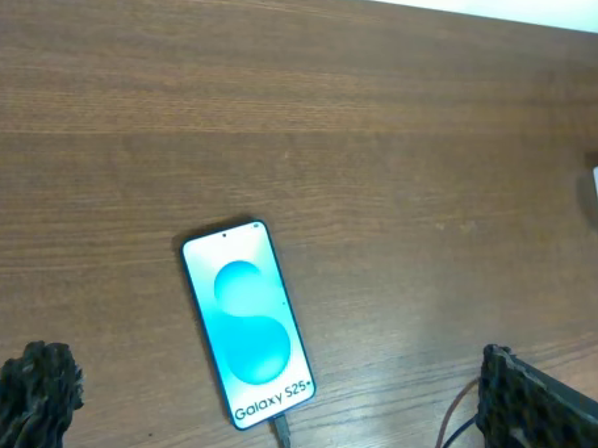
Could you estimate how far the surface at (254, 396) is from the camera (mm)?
344 mm.
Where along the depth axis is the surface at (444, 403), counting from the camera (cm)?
42.5 cm.
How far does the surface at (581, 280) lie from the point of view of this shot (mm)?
528 mm.
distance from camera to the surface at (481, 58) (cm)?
51.3 cm.
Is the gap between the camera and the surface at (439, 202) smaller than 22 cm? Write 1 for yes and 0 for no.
0
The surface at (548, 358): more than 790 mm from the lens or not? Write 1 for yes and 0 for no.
0
